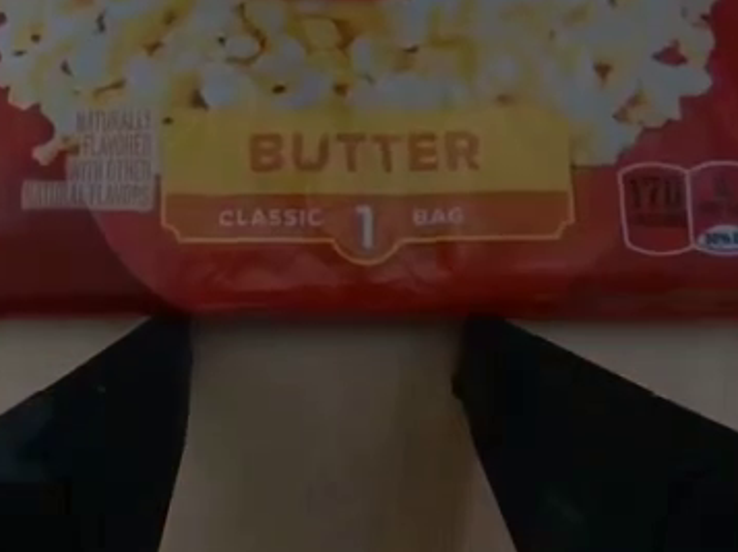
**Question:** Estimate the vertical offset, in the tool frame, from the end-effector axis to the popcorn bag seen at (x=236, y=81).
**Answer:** 4.2 centimeters up.

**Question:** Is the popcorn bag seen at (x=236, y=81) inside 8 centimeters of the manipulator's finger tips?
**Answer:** Yes.

